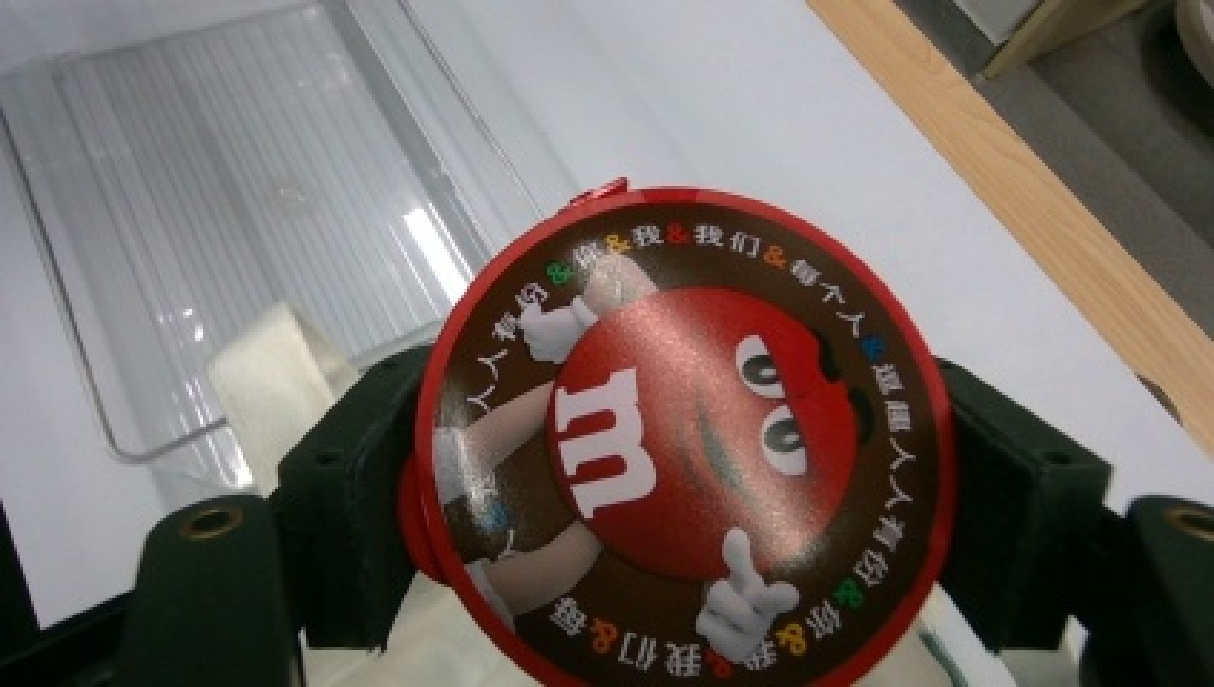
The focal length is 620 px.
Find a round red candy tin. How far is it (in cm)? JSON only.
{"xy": [685, 476], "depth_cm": 7.8}
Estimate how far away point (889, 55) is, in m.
0.440
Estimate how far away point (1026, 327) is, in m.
0.341
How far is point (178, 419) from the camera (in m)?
0.257
